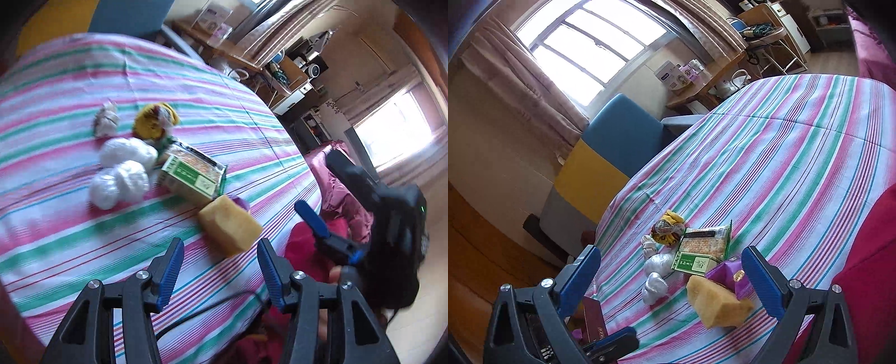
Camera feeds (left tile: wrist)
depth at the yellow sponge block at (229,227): 0.181 m
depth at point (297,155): 0.555 m
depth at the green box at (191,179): 0.209 m
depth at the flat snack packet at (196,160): 0.238 m
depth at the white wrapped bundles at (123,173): 0.153 m
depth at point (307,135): 2.181 m
